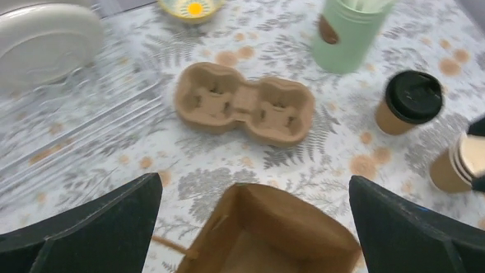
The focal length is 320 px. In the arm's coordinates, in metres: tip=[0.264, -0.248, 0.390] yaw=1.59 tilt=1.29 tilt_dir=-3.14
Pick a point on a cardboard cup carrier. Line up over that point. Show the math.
Cardboard cup carrier: at (244, 103)
Spot straight below the gripper: (239, 252)
Offset right in the image ≈ 0.001 m
Offset up in the image ≈ 0.213 m
Image right, in the arm's axes = (cos(yaw), sin(yaw)) = (cos(1.59), sin(1.59)) = (-0.019, 1.000)
Image up, in the arm's axes = (-sin(yaw), cos(yaw)) = (-1.000, -0.019)
Move = offset right * image right + offset up * image up = 0.001 * (-0.019, 1.000) + 0.213 * (-1.000, -0.019) = (-0.213, -0.003) m
Target = tip + move = (0.264, -0.248) + (-0.213, -0.003) = (0.051, -0.251) m
Distance to move = sqrt((-0.213)^2 + (-0.003)^2) = 0.213 m
Lined up to begin with (within 0.02 m)? 0.213 >= 0.02, so no
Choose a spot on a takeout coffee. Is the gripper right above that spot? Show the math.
Takeout coffee: at (410, 102)
Spot straight below the gripper: (239, 252)
Offset right in the image ≈ 0.240 m
Offset up in the image ≈ 0.200 m
Image right, in the arm's axes = (cos(yaw), sin(yaw)) = (cos(1.59), sin(1.59)) = (-0.019, 1.000)
Image up, in the arm's axes = (-sin(yaw), cos(yaw)) = (-1.000, -0.019)
Move = offset right * image right + offset up * image up = 0.240 * (-0.019, 1.000) + 0.200 * (-1.000, -0.019) = (-0.205, 0.236) m
Target = tip + move = (0.264, -0.248) + (-0.205, 0.236) = (0.059, -0.012) m
Distance to move = sqrt((-0.205)^2 + 0.236^2) = 0.313 m
Lined up (within 0.02 m)? 0.313 >= 0.02, so no
